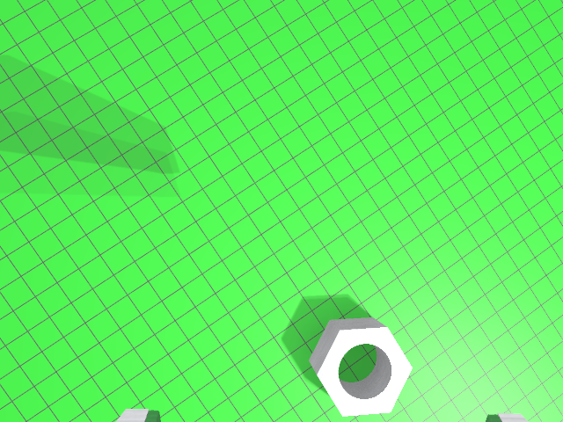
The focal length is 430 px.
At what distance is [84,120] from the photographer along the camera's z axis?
202 millimetres

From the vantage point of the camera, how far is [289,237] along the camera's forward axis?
213 millimetres

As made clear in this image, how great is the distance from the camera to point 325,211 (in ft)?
0.705

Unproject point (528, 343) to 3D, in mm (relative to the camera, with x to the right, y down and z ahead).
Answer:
(129, 69, 226)

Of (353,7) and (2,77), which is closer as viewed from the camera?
(2,77)

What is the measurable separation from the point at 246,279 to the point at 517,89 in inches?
6.81

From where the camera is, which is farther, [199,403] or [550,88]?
[550,88]

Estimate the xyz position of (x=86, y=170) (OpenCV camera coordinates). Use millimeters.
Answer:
(-91, -19, 202)

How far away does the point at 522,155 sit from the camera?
0.228m

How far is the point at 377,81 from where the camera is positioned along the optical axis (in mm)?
219

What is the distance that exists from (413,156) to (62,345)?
19.3cm

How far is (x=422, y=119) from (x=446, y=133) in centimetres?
1.5

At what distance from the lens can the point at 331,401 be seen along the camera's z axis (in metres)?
0.213

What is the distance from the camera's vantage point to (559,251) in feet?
0.752

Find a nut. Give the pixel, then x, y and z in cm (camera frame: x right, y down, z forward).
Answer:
(378, 381), at (4.6, 8.1, 20.5)

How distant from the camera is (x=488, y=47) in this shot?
227 mm

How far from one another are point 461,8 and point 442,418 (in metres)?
0.212
